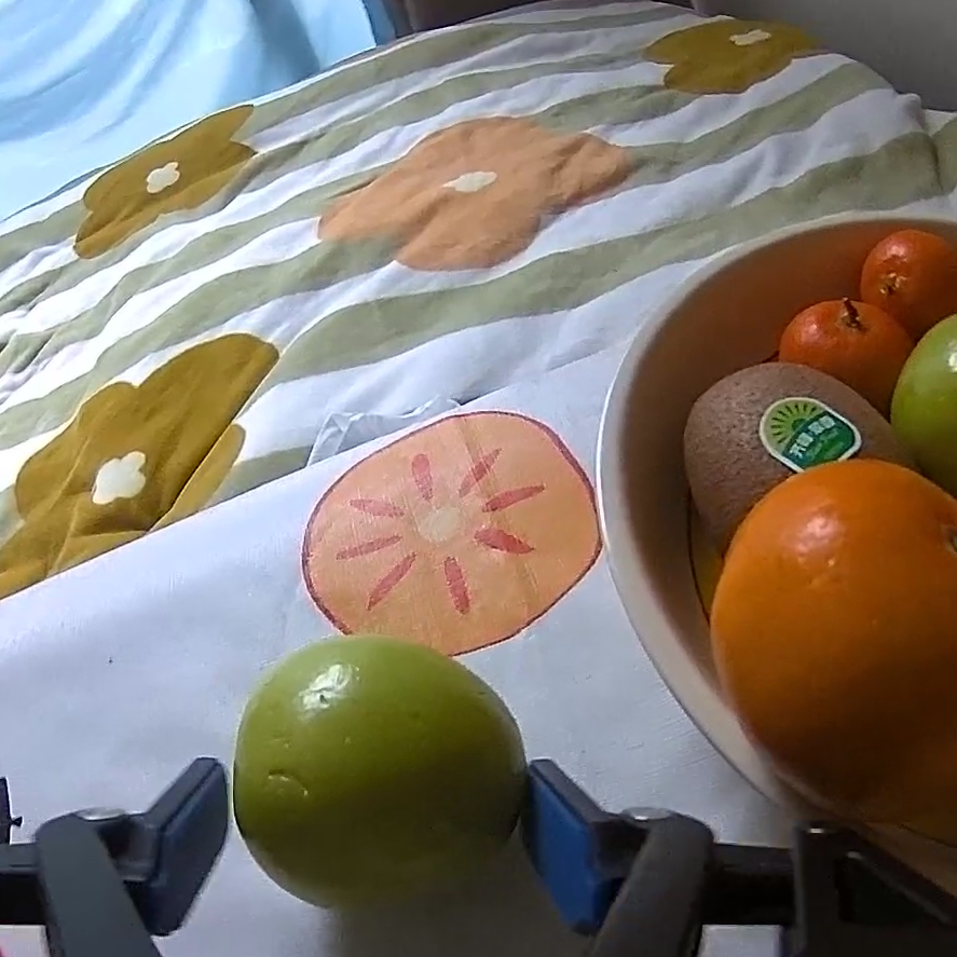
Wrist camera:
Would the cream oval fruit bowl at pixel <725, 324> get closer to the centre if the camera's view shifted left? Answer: no
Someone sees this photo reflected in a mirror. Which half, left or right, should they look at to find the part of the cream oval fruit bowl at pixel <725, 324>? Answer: left
